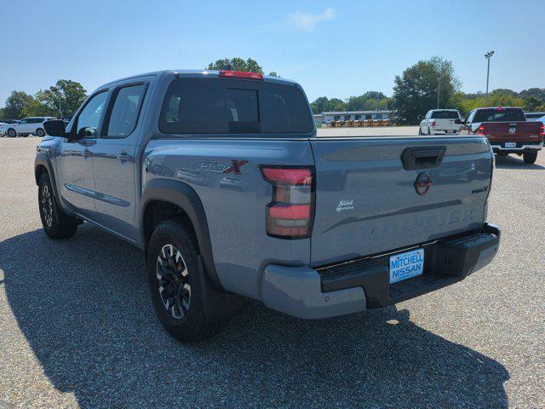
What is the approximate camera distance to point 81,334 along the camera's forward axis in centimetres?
329

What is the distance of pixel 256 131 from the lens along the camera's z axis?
415 centimetres

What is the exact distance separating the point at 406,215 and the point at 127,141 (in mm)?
2408

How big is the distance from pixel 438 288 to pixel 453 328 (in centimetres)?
72

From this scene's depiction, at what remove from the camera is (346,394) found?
254 centimetres

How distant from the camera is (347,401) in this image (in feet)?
8.11

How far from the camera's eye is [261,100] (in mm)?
4211

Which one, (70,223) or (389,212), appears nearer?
(389,212)

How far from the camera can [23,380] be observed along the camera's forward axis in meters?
2.71

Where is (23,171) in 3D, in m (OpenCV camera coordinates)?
(-8.37, -1.10, 14.60)

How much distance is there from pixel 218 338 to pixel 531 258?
376 cm

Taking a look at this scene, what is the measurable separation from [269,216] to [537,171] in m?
12.7

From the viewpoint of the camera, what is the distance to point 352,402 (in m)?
2.46

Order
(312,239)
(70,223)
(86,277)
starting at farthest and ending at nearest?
(70,223) > (86,277) > (312,239)

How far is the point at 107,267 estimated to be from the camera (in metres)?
4.84

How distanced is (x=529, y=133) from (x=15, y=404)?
14.5m

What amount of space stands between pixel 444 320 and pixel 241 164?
219 cm

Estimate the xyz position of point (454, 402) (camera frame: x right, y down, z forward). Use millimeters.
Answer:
(1026, 1117, 2451)

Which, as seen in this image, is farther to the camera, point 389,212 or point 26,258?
point 26,258

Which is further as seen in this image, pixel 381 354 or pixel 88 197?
pixel 88 197

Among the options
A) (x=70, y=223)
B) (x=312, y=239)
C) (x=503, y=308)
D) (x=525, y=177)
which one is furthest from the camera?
(x=525, y=177)

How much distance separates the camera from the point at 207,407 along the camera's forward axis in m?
2.42

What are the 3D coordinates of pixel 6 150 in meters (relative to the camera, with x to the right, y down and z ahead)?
(-14.62, -2.97, 23.86)
